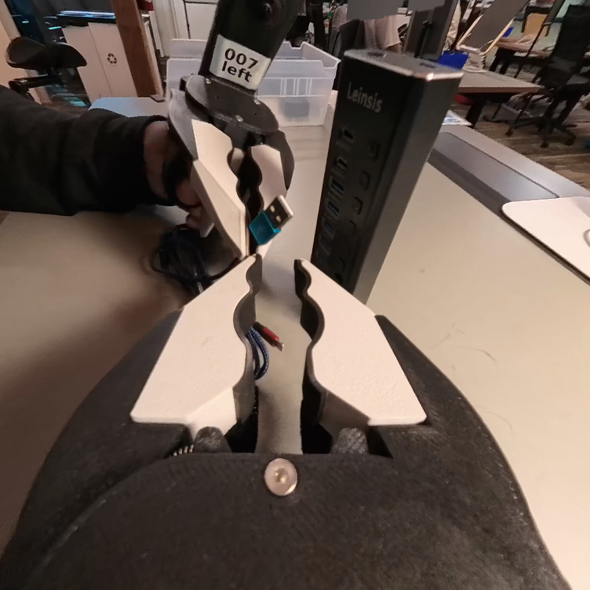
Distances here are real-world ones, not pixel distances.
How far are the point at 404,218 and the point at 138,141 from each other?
0.983ft

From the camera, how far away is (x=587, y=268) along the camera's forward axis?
0.295m

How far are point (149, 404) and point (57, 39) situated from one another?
192.17 inches

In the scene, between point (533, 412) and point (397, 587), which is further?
point (533, 412)

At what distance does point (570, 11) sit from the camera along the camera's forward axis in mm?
2654

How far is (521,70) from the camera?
146.60 inches

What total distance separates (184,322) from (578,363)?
286mm

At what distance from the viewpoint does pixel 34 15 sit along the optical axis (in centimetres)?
295.4

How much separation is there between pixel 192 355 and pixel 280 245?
0.721 ft

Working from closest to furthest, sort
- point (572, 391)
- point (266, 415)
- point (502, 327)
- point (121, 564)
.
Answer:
point (121, 564) → point (266, 415) → point (572, 391) → point (502, 327)

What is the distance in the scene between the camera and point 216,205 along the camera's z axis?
0.152 m

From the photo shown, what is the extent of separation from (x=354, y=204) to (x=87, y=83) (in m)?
4.213

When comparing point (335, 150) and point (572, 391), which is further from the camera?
point (572, 391)

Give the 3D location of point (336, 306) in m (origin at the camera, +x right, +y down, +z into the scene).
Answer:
(0.015, 0.004, 0.102)

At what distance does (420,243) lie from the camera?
30.9cm

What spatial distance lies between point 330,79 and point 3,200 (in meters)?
0.501

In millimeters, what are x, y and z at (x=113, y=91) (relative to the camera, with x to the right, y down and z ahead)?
(-2040, -2288, 2930)

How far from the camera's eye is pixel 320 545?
0.045 metres

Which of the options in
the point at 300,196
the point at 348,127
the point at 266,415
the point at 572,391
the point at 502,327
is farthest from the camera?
the point at 300,196

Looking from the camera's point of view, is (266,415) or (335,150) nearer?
(335,150)

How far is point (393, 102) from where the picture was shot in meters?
0.105

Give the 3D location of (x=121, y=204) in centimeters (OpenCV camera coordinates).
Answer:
(-19.3, -10.1, 29.5)

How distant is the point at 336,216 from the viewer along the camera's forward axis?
16.1cm
